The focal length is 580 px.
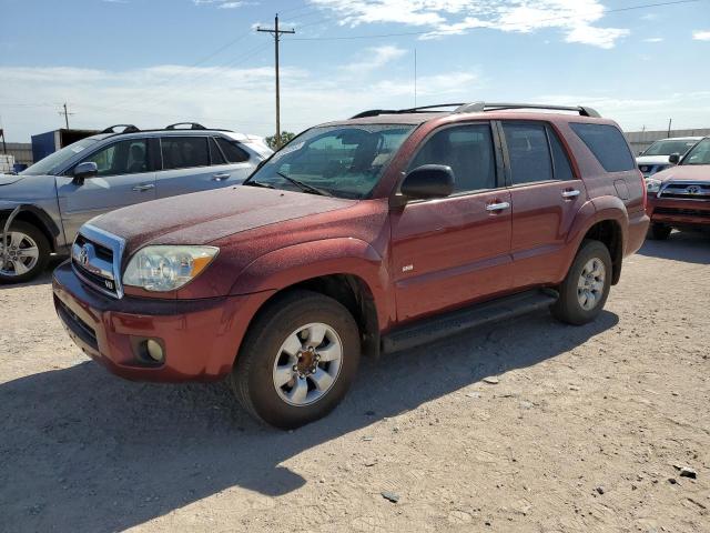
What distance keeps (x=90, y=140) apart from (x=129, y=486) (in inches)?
227

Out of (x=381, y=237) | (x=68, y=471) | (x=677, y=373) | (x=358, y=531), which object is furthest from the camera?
(x=677, y=373)

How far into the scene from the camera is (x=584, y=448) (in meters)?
3.07

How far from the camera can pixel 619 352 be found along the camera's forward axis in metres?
4.46

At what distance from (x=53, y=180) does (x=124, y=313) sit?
4777 millimetres

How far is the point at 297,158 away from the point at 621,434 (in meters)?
2.80

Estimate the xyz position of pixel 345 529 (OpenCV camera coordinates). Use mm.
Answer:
(-40, 1101, 2453)

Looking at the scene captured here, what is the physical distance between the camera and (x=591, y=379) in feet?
13.0

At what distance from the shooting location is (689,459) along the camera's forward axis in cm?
298

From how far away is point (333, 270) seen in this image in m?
3.19

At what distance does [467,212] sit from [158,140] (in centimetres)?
505

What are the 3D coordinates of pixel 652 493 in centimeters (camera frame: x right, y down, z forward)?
(137, 105, 269)

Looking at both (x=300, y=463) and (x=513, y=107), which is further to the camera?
(x=513, y=107)

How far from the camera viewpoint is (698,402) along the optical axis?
3615mm

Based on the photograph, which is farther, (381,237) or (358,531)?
(381,237)

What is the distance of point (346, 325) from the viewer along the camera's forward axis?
333 cm

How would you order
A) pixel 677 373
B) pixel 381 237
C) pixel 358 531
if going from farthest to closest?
pixel 677 373 → pixel 381 237 → pixel 358 531

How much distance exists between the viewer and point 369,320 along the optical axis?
3488 mm

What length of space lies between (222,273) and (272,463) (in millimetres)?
990

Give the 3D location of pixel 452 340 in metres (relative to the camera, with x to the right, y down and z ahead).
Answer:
(0.78, 0.59, 4.69)

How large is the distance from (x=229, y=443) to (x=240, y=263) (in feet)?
3.31

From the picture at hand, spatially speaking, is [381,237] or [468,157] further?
[468,157]

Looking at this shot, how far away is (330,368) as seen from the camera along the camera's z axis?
3.35m
